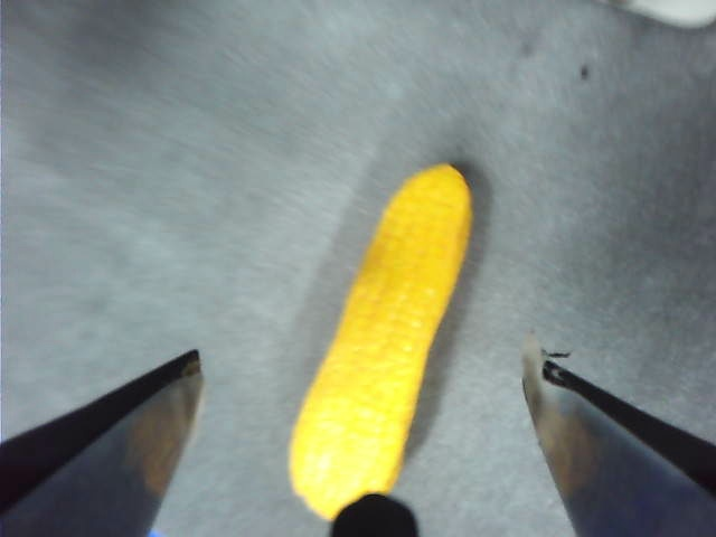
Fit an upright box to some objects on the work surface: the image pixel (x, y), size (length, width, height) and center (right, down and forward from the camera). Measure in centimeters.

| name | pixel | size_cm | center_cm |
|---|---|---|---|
| yellow corn cob | [350, 433] | [12.7, 3.8, 4.1] | [1.1, 2.2, 19.0] |

